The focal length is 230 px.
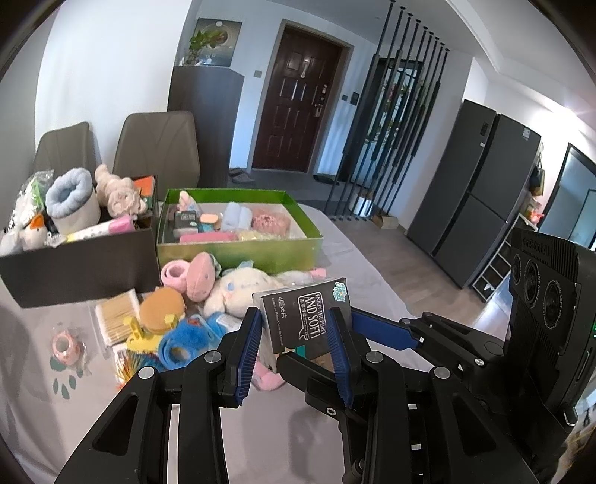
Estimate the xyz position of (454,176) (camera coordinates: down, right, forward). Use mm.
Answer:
(-732, 1506, 1712)

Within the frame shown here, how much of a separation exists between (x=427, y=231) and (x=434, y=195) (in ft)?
1.24

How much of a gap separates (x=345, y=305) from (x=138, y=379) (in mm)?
120

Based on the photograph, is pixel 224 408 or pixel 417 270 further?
pixel 417 270

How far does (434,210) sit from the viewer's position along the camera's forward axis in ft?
6.49

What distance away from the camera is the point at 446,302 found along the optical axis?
162.3 centimetres

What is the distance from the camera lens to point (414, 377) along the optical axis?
69mm

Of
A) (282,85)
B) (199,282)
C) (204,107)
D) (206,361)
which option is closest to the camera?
(206,361)

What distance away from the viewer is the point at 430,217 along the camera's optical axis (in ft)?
6.70

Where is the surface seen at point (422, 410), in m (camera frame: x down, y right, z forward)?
(0.060, 0.048, 0.062)

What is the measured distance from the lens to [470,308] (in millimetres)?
1635

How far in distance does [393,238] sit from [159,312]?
236.2cm

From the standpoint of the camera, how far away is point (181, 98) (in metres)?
0.86

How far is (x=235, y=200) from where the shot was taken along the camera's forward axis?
0.49m

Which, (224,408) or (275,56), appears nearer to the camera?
(224,408)

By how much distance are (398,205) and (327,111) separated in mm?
1616

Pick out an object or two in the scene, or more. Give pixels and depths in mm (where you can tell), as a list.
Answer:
- black tissue pack (307, 317): 127 mm
- black box (75, 260)
- white bunny (238, 288): 298 mm
- burger toy (161, 309): 236 mm
- green box (238, 245): 324 mm

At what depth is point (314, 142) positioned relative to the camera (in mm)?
3026
